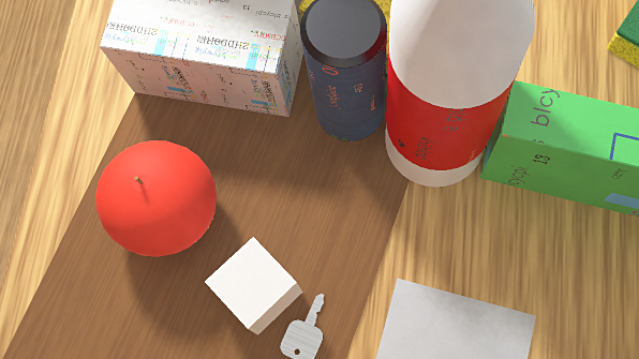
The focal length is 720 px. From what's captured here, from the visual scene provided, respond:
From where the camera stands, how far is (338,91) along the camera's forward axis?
0.465 meters

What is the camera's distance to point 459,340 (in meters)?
0.505

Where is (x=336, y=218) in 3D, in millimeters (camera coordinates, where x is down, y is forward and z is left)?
(29, 538, -13)

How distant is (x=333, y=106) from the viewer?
0.492 m

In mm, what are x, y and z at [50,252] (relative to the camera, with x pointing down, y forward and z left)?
(54, 548, 197)

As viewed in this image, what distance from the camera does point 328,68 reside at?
1.429 ft

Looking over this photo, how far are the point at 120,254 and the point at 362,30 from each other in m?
0.249

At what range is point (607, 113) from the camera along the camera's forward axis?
451 millimetres

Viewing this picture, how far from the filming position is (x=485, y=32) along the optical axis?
1.115 ft

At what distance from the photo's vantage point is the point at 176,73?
0.526 meters

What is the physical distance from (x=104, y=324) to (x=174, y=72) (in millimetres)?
186

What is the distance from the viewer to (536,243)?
523 mm
